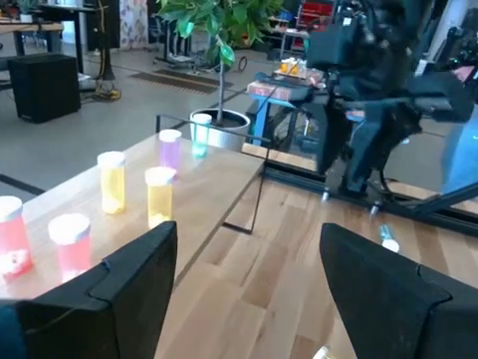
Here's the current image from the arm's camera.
Gripper fingertips — closer to the pink bottle @ x=1, y=208 or the yellow bottle @ x=112, y=159?
the pink bottle
